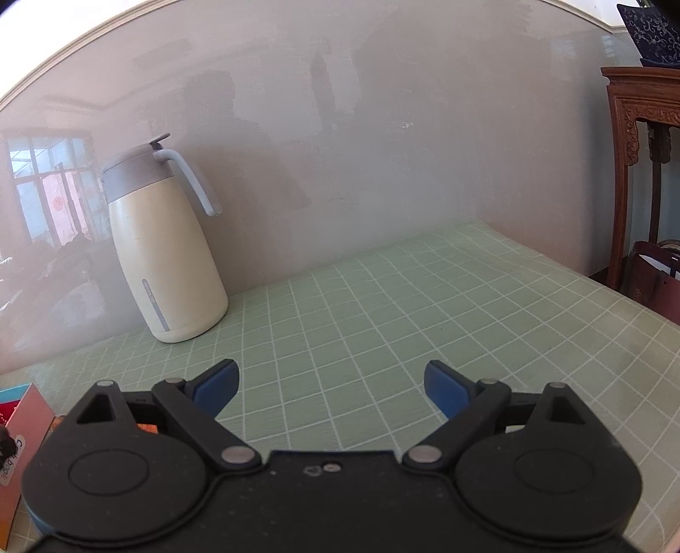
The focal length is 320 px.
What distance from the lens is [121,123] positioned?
371 millimetres

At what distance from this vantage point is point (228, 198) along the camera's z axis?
1.503 ft

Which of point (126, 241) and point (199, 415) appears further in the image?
point (126, 241)

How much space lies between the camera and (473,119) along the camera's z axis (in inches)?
19.22

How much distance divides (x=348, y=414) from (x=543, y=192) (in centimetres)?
65.7

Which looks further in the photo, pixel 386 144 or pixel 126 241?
pixel 386 144

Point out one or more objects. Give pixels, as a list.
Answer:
- carved wooden stand [620,184]

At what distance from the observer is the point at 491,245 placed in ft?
1.475

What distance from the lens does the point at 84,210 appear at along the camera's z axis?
1.330ft

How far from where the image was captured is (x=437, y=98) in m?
0.463

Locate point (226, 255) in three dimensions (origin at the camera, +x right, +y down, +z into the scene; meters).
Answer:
(-0.174, -0.056, 0.490)

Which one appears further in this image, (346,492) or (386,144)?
(386,144)

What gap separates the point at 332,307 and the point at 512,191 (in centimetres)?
46.5

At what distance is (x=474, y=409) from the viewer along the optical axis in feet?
0.239

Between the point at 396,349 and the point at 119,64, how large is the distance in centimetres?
59.1

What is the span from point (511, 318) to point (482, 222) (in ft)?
1.100

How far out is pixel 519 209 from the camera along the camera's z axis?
579mm

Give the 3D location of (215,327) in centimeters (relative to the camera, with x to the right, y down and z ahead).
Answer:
(-16.2, 5.1, 41.2)
